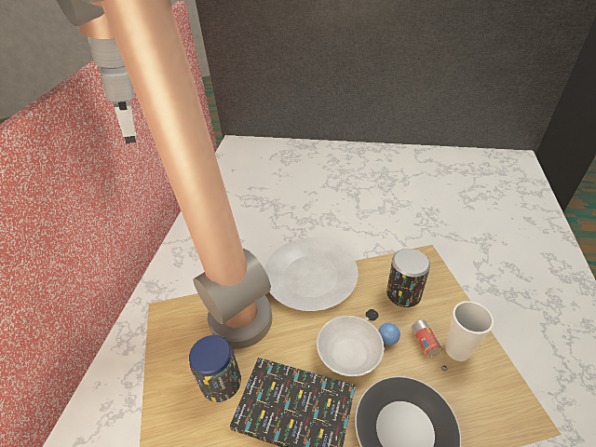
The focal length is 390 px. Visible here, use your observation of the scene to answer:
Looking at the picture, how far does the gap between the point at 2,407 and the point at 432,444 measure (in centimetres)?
69.7

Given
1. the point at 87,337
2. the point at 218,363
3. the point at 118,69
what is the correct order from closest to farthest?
the point at 218,363 < the point at 118,69 < the point at 87,337

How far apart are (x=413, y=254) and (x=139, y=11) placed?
617 millimetres

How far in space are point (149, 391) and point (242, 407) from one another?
184 millimetres

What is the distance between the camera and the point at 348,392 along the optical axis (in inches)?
26.72

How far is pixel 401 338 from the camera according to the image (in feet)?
2.525

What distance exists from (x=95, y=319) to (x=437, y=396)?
703 mm

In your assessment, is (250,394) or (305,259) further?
(305,259)

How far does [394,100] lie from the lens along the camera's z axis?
1189 mm

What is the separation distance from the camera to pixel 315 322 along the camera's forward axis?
80.5 centimetres

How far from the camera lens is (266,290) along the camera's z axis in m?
0.729

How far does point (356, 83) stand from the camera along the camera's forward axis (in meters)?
1.174

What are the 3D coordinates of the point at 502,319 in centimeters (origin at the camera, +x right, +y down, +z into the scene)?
(41.5, 19.6, 79.0)

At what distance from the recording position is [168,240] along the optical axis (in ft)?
3.289

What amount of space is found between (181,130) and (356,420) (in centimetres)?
52.7

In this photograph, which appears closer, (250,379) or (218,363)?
(218,363)

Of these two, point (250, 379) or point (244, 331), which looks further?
point (244, 331)

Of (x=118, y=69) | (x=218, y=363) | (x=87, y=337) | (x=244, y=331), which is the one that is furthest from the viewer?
(x=87, y=337)

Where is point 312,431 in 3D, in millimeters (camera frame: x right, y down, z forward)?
(24, 340, 635)

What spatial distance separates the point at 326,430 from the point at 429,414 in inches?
7.02

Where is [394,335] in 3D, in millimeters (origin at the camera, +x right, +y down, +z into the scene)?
(182, 212, 734)

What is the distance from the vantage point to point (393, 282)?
2.597 feet

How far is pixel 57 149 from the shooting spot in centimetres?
69.7
